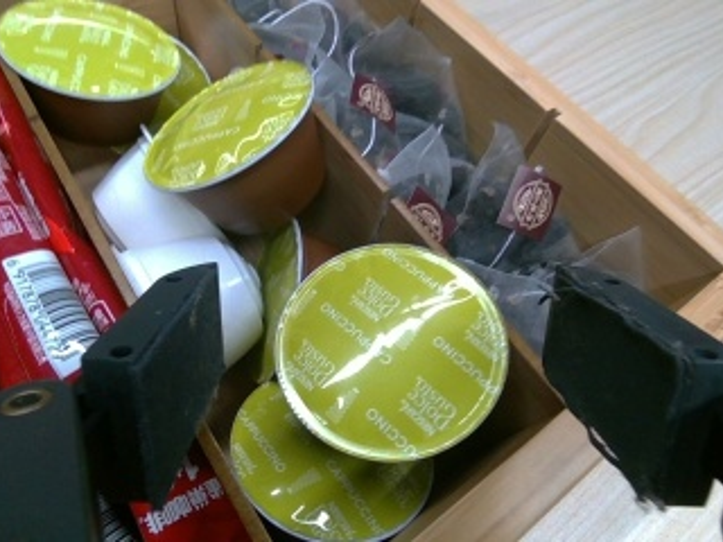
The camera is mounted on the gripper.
The picture puts the spot at pixel [157, 448] at a depth of 6.6 cm.
The spot at pixel [127, 263] lies at a distance from the spot at pixel [233, 80] of about 6.4 cm.
From the camera's viewpoint, the closer of the spot at pixel [127, 263] and the spot at pixel [514, 150] is the spot at pixel [127, 263].
